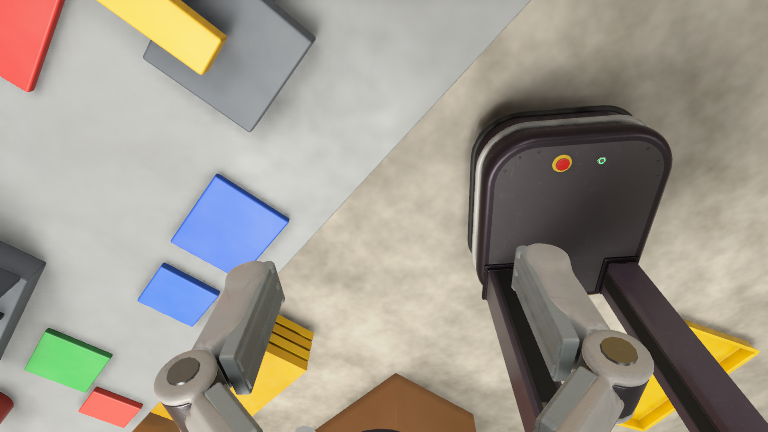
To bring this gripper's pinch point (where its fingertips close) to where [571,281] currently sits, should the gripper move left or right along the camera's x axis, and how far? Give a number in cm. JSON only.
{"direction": "right", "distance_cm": 4.4}

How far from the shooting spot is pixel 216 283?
442 mm

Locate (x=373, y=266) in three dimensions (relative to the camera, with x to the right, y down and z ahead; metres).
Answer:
(-0.041, 0.198, 1.538)

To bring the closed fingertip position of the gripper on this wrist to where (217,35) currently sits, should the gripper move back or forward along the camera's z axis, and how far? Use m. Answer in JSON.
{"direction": "forward", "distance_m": 0.135}

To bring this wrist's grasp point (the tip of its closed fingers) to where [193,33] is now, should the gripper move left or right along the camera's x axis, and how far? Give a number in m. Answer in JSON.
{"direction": "left", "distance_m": 0.125}

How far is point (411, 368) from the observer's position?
1.890 metres

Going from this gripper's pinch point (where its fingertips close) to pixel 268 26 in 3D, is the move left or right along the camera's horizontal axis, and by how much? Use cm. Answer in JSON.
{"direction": "left", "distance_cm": 8.4}

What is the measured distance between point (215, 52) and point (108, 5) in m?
0.065

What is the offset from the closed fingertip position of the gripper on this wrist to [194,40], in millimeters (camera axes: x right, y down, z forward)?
(-126, -130, 135)

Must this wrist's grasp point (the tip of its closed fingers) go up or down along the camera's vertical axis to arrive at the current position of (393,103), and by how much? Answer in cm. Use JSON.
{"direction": "up", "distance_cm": 11.1}

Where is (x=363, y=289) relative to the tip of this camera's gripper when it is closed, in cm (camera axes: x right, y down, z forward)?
(-8.7, 28.4, 148.8)

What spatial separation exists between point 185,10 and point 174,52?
28 mm

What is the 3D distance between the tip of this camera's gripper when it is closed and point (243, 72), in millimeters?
238

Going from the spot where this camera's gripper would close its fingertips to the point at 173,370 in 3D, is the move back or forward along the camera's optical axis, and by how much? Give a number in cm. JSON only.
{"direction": "back", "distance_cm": 3.4}

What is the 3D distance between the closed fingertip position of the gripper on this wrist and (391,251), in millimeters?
1383

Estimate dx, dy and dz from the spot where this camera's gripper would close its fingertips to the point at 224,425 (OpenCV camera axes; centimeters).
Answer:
(-3.4, 2.3, -4.4)

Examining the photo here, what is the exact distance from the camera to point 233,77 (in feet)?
0.964

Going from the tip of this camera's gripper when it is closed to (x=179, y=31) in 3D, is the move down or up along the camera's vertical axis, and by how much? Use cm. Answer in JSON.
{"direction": "up", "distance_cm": 13.5}

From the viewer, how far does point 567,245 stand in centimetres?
113.4
